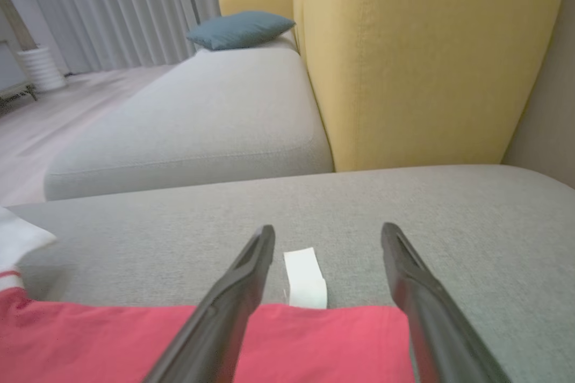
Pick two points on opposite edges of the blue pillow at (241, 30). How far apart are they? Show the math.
True span ≈ 54.4 cm
Edge pixels: (190, 41), (290, 20)
Span in pixels = √((290 - 190)² + (41 - 20)²) = 102 px
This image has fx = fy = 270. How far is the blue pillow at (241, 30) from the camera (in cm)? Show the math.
Distance from the camera = focal length · true span / span in pixels = 270 · 54.4 / 102 = 144.0 cm
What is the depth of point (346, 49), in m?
0.373
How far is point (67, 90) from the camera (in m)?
2.388
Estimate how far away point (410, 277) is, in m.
0.081
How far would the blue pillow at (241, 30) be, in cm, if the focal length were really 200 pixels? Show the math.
Distance from the camera = focal length · true span / span in pixels = 200 · 54.4 / 102 = 106.7 cm
